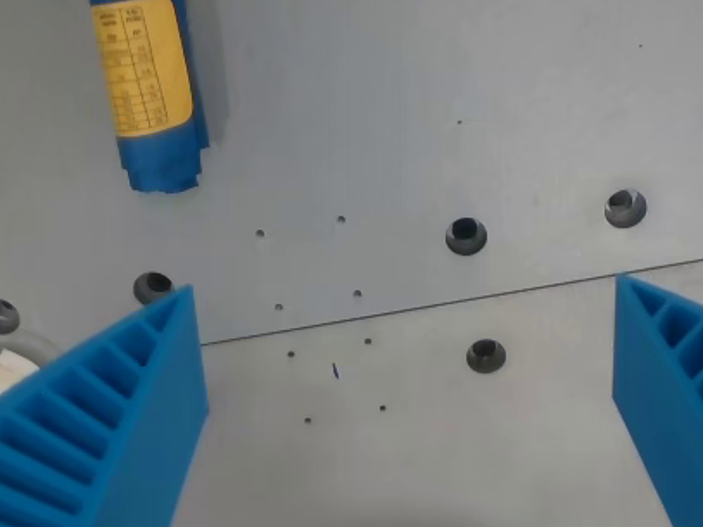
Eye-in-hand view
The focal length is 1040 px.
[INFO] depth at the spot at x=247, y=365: 485 mm
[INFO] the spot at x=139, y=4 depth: 390 mm
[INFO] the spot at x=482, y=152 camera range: 441 mm
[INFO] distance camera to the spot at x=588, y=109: 432 mm
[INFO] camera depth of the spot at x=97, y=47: 430 mm
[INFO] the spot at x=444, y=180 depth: 446 mm
